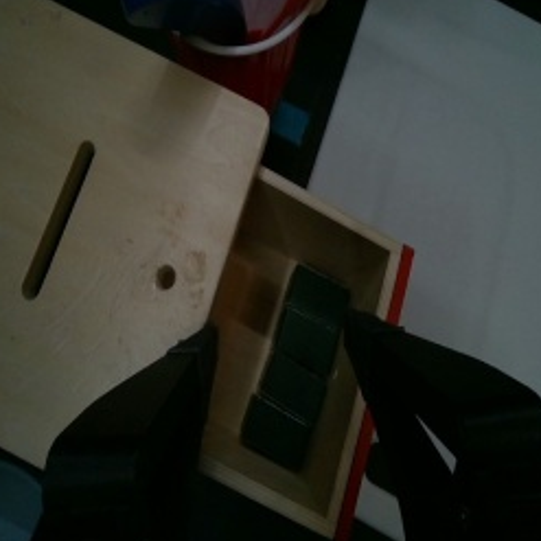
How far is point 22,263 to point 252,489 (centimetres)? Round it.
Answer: 13 centimetres or so.
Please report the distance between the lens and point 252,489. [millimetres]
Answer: The depth is 157 millimetres.
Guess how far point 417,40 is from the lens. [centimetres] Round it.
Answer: Roughly 31 centimetres from the viewpoint.
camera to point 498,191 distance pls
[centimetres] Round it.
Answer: Approximately 29 centimetres.
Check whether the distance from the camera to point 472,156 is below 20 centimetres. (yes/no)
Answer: No.
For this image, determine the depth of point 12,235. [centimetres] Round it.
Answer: Approximately 16 centimetres.
